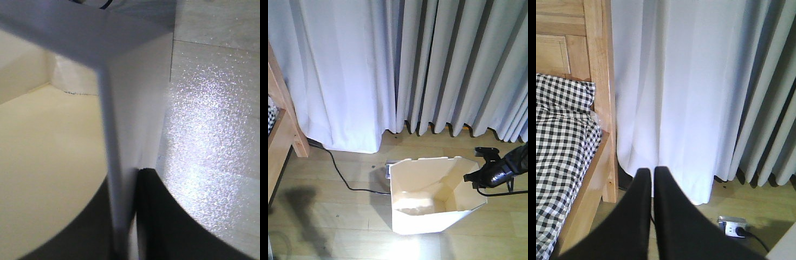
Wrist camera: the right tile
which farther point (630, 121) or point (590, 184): Point (630, 121).
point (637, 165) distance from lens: 106.9 centimetres.
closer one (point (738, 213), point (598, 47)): Point (598, 47).
